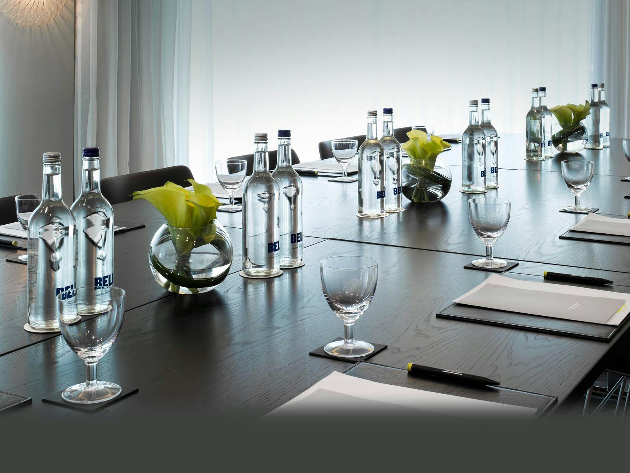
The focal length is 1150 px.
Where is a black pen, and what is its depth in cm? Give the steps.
Location: (450, 375)
Edges: (407, 367), (499, 383)
Apparent size = sqrt((499 - 407)**2 + (383 - 367)**2) = 93 px
Actual size ~ 11.4 cm
Distance = focal length * actual size / apparent size = 1150 * 11.4 / 93 = 141.0 cm
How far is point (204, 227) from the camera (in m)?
1.779
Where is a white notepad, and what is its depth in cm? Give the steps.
Location: (388, 400)
Edges: (269, 413), (535, 409)
Apparent size = sqrt((535 - 269)**2 + (413 - 409)**2) = 266 px
Actual size ~ 30.9 cm
Distance = focal length * actual size / apparent size = 1150 * 30.9 / 266 = 133.6 cm
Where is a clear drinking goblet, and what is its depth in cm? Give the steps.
Location: (91, 340)
Edges: (91, 287), (91, 403)
Apparent size = 403 - 287 = 116 px
Actual size ~ 13.4 cm
Distance = focal length * actual size / apparent size = 1150 * 13.4 / 116 = 132.8 cm
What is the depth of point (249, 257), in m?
1.919
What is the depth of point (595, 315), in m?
1.644
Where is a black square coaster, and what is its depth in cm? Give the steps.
Location: (88, 407)
Edges: (41, 401), (137, 391)
Apparent size = sqrt((137 - 41)**2 + (401 - 391)**2) = 97 px
Actual size ~ 11.3 cm
Distance = focal length * actual size / apparent size = 1150 * 11.3 / 97 = 134.0 cm
